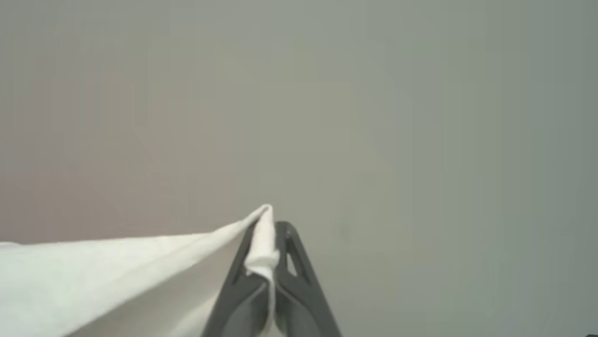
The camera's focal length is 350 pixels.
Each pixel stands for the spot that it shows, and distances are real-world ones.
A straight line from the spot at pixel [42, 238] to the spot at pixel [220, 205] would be 20 centimeters long.
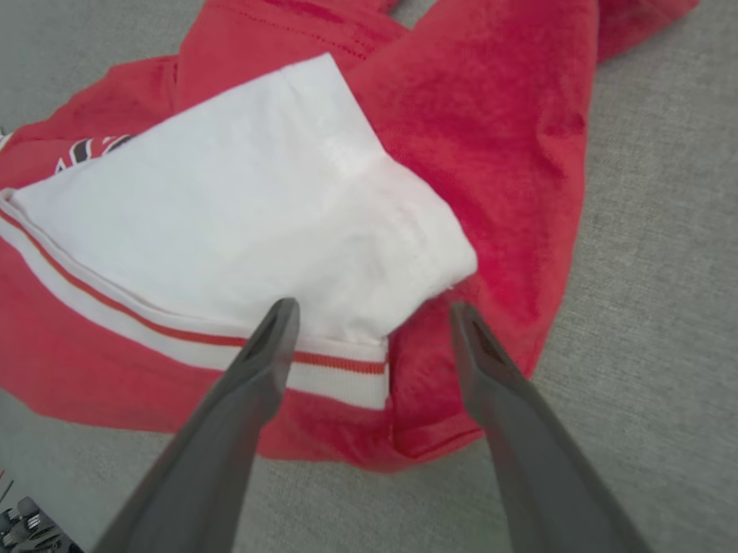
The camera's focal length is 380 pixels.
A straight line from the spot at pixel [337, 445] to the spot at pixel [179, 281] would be 7 centimeters long.
